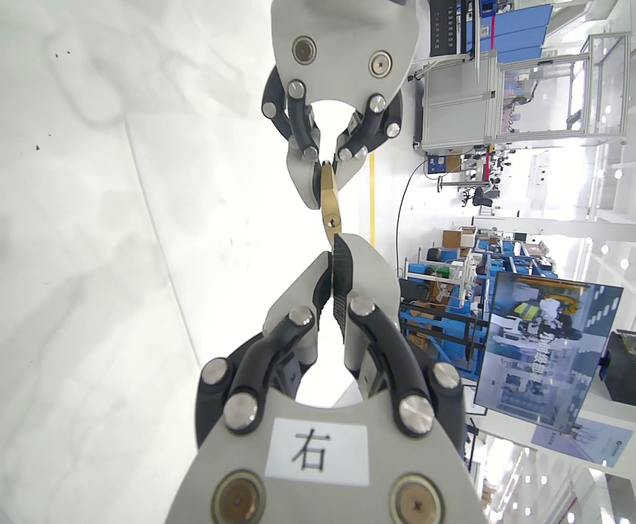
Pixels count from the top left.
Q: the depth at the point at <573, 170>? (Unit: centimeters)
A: Looks like 481.2 cm.
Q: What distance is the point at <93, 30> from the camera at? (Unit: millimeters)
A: That's 166 mm.
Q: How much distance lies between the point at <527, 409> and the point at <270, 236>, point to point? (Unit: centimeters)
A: Close to 282.8 cm.
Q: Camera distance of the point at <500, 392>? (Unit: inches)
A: 79.9 in, roughly.
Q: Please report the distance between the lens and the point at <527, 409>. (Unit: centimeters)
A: 191.4 cm from the camera.
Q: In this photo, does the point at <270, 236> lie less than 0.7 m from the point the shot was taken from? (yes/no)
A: yes
